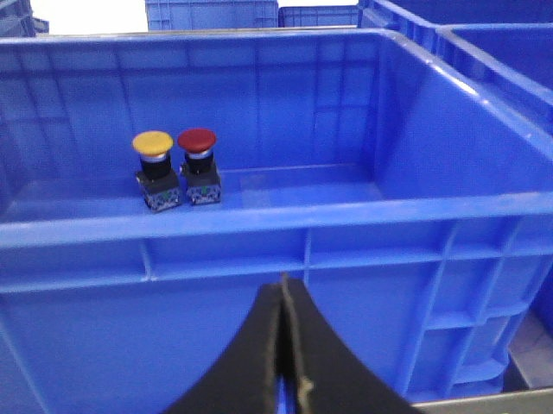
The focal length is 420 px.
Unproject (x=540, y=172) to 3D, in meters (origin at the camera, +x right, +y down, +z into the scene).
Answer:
(0.136, -0.014, 0.223)

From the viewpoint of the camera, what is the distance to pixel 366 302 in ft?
0.67

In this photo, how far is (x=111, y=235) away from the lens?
15.4 centimetres

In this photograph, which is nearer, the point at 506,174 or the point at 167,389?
the point at 167,389

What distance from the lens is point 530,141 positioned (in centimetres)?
22.9

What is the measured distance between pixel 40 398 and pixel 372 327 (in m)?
0.17

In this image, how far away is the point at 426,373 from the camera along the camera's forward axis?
253mm

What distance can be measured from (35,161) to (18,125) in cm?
4.2

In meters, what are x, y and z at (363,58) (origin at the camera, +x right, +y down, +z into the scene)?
(0.084, -0.142, 0.430)

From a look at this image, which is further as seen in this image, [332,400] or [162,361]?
[162,361]

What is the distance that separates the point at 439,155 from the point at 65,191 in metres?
0.38

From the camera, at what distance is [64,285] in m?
0.17

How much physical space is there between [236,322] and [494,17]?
2.267 ft

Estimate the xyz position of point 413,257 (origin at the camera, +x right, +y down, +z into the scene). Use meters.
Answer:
(0.058, 0.026, 0.185)

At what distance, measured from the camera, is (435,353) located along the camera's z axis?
241 mm

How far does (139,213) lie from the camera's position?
42.8 cm

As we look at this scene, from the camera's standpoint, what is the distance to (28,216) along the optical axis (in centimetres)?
42.2

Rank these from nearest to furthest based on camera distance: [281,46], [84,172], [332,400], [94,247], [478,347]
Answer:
1. [332,400]
2. [94,247]
3. [478,347]
4. [281,46]
5. [84,172]

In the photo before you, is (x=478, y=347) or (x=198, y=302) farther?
(x=478, y=347)

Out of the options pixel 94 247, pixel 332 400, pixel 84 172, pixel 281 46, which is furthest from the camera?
pixel 84 172

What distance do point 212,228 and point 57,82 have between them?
0.34m

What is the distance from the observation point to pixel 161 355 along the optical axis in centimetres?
20.8

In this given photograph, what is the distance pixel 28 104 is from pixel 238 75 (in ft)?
0.69
